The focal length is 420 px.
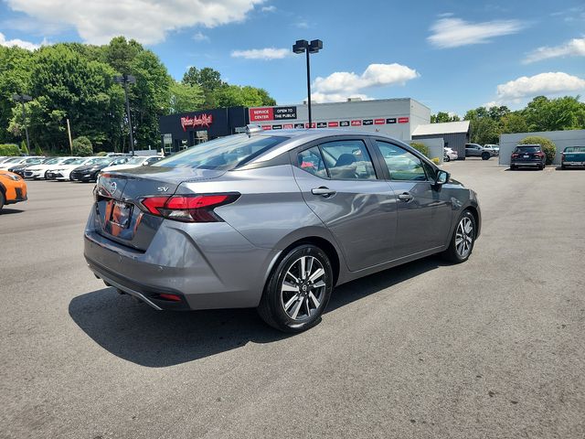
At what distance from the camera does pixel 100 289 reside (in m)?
4.71

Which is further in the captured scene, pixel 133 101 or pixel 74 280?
pixel 133 101

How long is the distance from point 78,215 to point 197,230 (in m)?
9.19

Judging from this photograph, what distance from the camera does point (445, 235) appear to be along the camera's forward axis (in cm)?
515

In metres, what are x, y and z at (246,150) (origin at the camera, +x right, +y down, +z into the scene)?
(-0.41, -0.61, 3.70)

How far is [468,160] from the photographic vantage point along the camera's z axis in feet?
151

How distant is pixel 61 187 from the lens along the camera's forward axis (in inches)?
822

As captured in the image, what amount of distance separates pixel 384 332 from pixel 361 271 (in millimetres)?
697

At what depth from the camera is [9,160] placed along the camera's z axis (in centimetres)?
3356

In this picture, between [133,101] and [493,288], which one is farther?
[133,101]

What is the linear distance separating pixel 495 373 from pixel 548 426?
55 centimetres

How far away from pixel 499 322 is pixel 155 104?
2785 inches

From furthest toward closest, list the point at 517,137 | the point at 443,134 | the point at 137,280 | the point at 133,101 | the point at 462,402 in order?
the point at 133,101 → the point at 443,134 → the point at 517,137 → the point at 137,280 → the point at 462,402

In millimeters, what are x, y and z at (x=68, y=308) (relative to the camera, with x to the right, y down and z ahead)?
(-2230, 886, 4145)

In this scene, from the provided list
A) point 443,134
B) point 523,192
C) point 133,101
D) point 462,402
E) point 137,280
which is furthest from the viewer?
point 133,101

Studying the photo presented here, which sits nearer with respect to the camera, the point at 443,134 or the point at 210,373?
the point at 210,373

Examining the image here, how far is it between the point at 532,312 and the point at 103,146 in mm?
69250

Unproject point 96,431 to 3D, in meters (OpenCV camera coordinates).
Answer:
(-1.09, 1.18, 2.32)

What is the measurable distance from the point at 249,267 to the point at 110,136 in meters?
66.9

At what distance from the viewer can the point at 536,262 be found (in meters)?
5.67

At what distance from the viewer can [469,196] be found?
18.0 ft

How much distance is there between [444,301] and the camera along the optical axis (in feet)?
13.9

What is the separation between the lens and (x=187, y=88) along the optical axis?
78.6 metres
